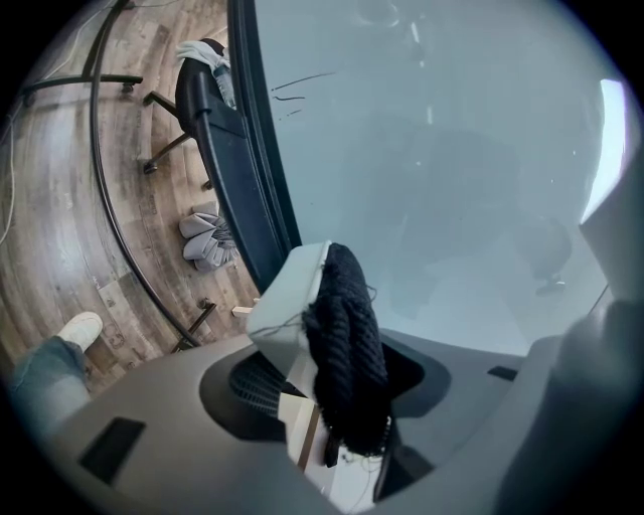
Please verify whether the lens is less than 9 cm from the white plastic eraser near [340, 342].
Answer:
yes
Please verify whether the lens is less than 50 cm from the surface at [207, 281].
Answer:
no
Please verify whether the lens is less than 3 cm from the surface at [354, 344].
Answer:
no
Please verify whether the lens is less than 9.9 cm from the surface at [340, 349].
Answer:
yes
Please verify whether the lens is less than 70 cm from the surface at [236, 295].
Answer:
no
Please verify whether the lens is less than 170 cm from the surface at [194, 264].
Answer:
yes
